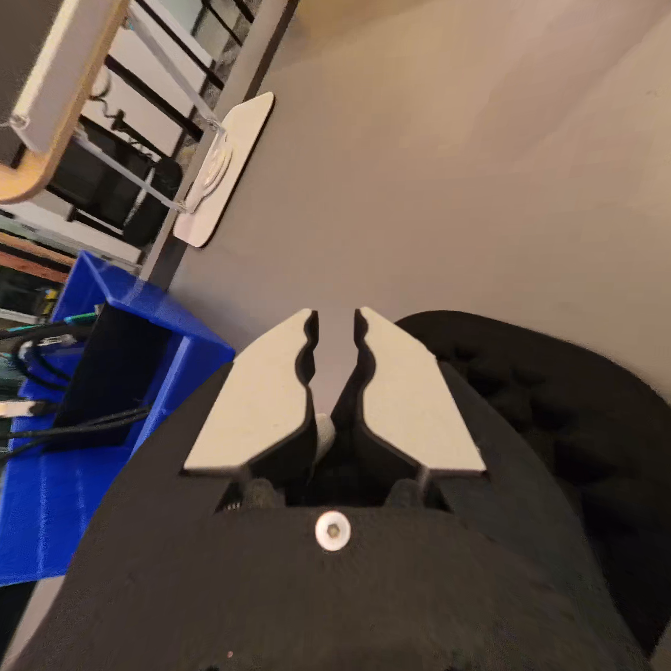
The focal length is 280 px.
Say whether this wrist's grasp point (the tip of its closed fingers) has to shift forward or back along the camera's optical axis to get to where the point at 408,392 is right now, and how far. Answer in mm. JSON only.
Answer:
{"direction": "back", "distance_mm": 61}

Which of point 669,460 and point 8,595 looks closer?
point 669,460

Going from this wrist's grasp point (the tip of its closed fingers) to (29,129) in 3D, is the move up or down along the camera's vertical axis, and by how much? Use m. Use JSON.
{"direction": "up", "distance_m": 0.176}

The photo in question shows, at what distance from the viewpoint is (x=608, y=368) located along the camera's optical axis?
95mm

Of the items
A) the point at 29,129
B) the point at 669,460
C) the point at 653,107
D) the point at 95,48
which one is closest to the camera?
the point at 669,460

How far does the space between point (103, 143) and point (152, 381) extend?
197.6 cm

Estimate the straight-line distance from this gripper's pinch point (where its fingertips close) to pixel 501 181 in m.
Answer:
0.11

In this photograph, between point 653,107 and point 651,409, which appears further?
point 653,107

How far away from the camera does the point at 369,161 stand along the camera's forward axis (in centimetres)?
21.9

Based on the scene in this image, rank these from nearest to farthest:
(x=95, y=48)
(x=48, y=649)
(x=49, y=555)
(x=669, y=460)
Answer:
(x=48, y=649), (x=669, y=460), (x=49, y=555), (x=95, y=48)

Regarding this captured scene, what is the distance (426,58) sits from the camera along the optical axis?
0.21m

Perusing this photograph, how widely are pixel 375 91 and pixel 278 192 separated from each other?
0.405ft

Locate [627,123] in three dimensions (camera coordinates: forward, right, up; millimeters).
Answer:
(121, 126, 91)

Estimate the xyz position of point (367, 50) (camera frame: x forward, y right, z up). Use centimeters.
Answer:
(26.2, 2.9, 26.5)

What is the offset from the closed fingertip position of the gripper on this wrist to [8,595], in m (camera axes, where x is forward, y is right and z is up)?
(0.521, -0.771, -0.624)

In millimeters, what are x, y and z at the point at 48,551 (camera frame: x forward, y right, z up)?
(216, -221, -166)

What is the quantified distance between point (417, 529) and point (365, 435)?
0.02m

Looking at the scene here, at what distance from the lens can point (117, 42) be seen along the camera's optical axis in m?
3.05

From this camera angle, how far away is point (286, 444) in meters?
0.07

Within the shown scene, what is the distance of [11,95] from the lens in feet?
0.88

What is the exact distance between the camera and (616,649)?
4.0 centimetres

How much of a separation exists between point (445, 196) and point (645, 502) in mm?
159

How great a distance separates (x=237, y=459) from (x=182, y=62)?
17.023 ft

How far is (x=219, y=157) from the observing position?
1.318 ft

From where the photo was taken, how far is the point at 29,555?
210 millimetres

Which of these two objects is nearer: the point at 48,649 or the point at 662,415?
the point at 48,649
